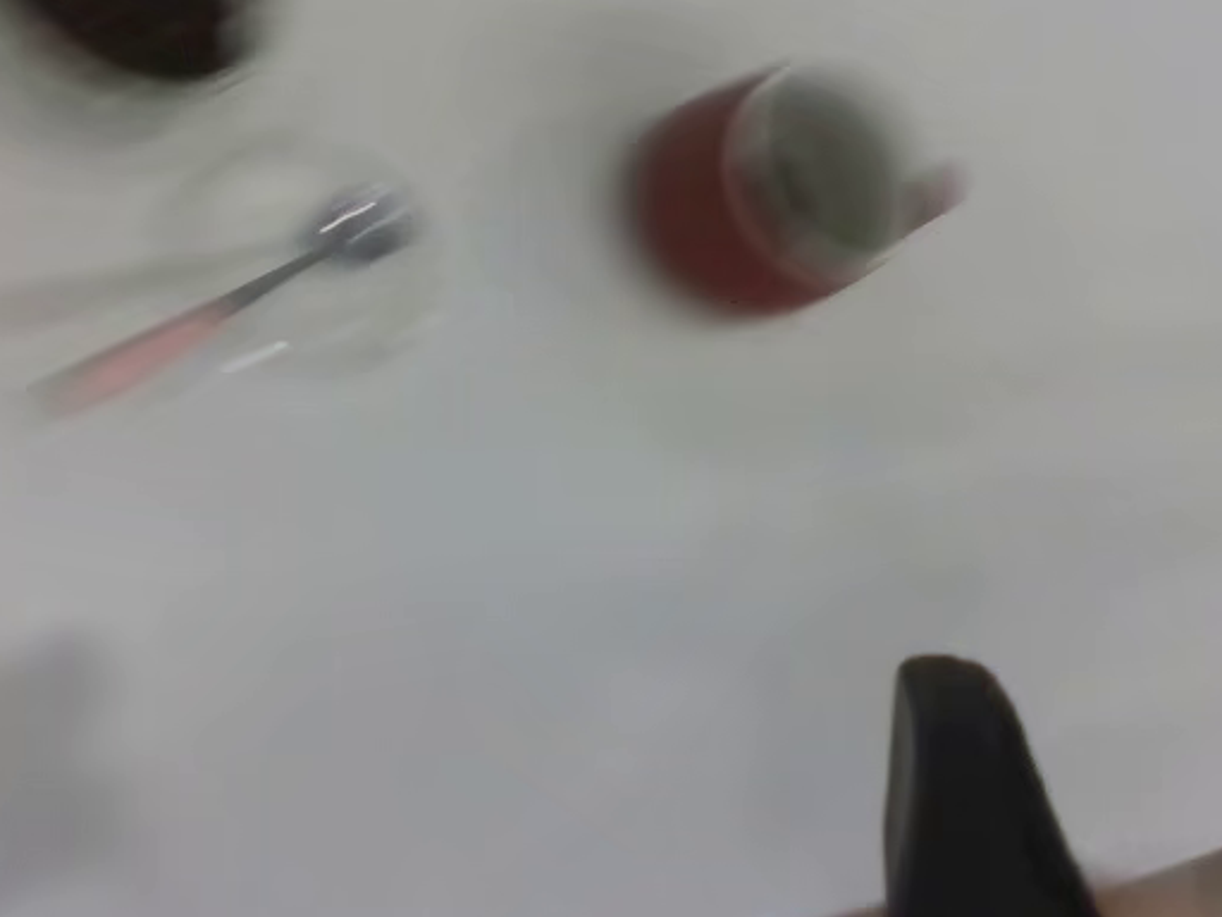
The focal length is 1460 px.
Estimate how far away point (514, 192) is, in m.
0.555
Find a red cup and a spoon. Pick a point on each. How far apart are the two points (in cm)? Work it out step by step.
Red cup: at (776, 182), depth ~ 50.4 cm
Spoon: at (359, 230), depth ~ 52.3 cm
Difference across the image ~ 14.8 cm
Depth difference = 52.3 - 50.4 = 1.9 cm
Straight-line distance = sqrt(difference across the image**2 + depth difference**2) = sqrt(14.8**2 + 1.9**2) = 14.9 cm
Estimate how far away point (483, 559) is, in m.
0.533
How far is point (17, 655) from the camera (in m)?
0.457
